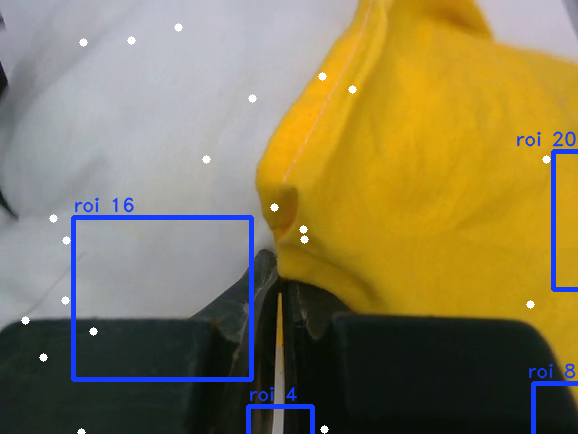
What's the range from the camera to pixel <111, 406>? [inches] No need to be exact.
1 inch
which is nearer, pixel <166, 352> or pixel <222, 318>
pixel <166, 352>
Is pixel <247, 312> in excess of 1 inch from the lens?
yes
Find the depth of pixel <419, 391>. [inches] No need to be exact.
1 inch
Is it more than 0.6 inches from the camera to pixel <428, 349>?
yes
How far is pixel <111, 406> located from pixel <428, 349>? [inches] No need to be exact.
1 inch
